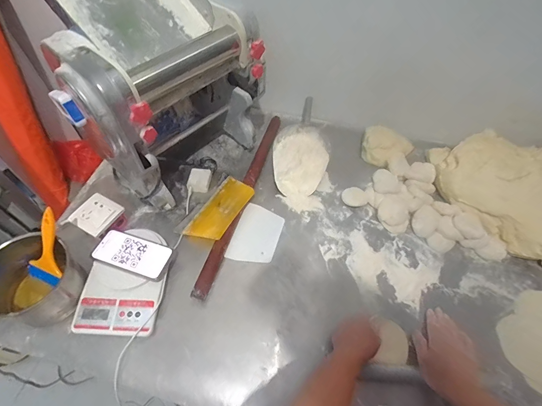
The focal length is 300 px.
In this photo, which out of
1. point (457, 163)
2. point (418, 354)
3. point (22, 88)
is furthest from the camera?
point (22, 88)

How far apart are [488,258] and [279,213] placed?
478mm

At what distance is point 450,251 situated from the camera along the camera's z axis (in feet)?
2.287

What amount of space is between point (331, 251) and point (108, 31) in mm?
617

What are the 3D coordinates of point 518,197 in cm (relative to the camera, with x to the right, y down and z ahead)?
(54.3, -1.3, 68.5)

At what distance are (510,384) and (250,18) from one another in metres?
0.809

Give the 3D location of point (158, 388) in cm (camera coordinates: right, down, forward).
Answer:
(-19.8, 32.4, 51.9)

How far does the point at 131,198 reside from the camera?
0.729 m

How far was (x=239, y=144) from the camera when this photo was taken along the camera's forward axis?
862 mm

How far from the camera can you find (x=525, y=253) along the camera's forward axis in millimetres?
677

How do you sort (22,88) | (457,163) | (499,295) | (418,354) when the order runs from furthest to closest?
(22,88), (457,163), (499,295), (418,354)

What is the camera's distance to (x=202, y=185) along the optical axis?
2.446ft

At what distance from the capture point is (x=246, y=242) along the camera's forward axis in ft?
2.248

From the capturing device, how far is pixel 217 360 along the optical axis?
1.807 ft

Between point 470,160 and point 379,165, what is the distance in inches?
7.94

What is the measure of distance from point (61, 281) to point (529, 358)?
35.32 inches

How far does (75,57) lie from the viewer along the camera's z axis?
1.510ft

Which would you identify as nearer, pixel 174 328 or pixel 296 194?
pixel 174 328

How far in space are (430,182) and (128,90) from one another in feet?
2.294

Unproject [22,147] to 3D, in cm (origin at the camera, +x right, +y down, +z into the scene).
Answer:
(-81.7, -18.2, 96.2)

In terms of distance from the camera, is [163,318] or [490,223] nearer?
[163,318]

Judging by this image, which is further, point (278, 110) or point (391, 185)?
point (278, 110)

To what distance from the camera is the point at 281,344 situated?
1.835ft
